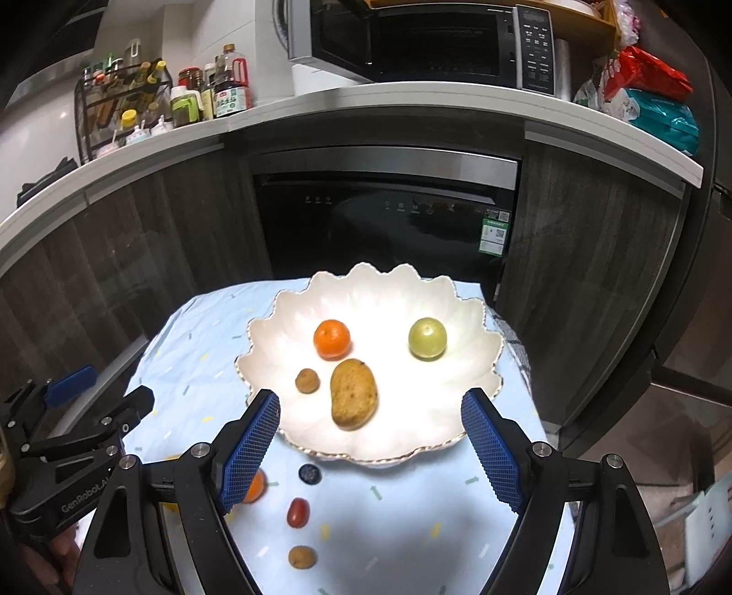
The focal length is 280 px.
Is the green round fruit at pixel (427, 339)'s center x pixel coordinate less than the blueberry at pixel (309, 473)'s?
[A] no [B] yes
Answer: A
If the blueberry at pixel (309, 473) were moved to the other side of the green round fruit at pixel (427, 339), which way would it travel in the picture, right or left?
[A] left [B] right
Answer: B
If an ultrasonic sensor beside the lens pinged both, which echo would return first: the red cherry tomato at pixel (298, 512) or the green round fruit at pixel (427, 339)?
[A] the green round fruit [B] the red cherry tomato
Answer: B
